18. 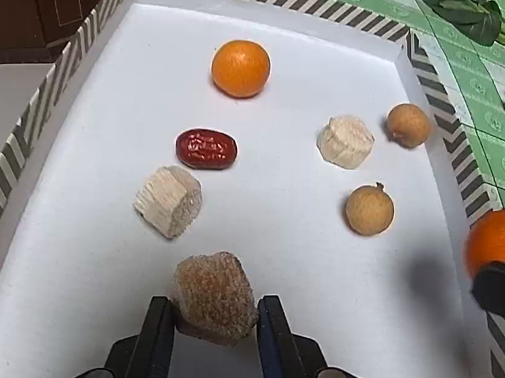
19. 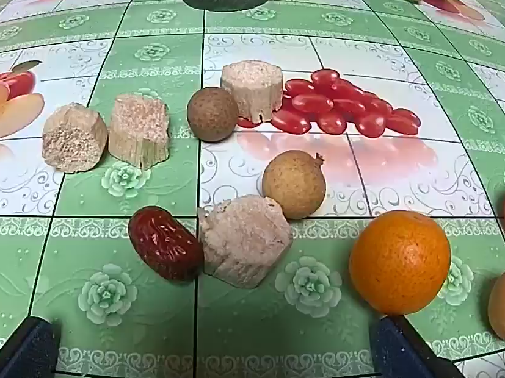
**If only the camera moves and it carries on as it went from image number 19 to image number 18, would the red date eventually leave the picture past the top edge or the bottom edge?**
the top edge

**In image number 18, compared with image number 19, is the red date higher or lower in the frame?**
higher

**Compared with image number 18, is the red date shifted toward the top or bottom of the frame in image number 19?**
bottom

